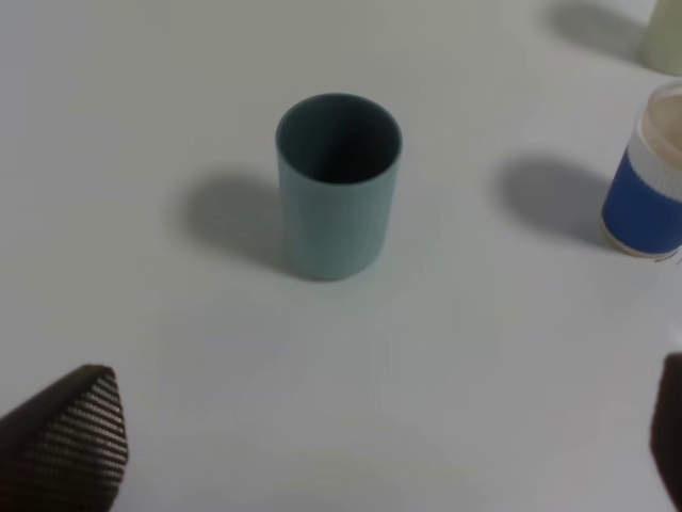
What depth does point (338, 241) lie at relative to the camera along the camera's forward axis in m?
0.362

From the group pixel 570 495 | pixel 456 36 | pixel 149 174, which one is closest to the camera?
pixel 570 495

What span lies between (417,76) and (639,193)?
212 mm

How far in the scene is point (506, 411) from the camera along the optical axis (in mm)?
343

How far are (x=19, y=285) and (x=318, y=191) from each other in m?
0.191

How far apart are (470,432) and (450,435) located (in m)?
0.011

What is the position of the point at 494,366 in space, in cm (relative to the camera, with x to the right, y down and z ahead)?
(8.6, 6.3, 36.0)

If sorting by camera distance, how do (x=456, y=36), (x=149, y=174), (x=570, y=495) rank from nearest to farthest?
1. (x=570, y=495)
2. (x=149, y=174)
3. (x=456, y=36)

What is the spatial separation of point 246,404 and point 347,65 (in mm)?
303

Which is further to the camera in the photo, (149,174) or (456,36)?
(456,36)

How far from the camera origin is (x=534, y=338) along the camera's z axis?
14.64 inches

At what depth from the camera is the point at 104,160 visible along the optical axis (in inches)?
17.78

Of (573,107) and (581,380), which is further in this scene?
(573,107)

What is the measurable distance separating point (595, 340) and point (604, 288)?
4.0 centimetres

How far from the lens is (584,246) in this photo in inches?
16.44

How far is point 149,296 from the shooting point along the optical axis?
38.2 cm

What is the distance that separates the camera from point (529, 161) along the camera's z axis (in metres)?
0.465

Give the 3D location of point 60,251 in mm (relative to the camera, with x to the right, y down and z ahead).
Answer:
(-171, -1, 400)

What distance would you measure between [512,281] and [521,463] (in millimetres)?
115

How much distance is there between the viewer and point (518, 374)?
0.357m

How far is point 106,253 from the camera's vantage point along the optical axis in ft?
1.316

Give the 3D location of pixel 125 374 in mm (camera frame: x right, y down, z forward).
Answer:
(-115, 65, 349)
